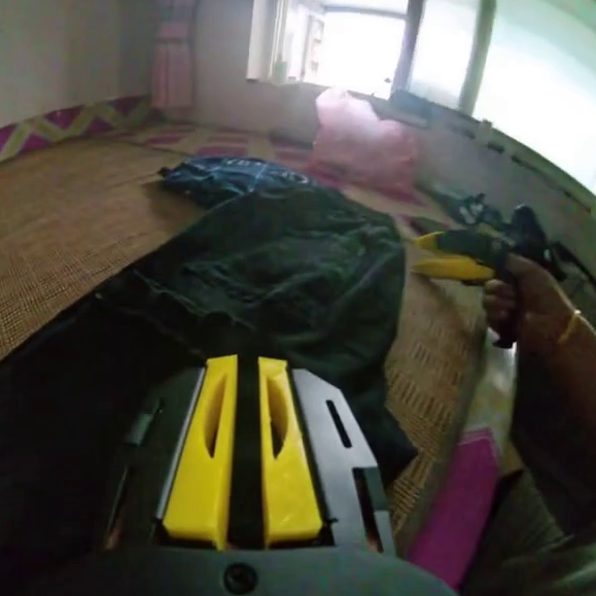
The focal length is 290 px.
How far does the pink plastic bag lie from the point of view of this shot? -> 1081mm
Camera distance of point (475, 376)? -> 454mm
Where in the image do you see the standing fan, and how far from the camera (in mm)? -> This image doesn't seem to have a standing fan in it.
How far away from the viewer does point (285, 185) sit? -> 768mm
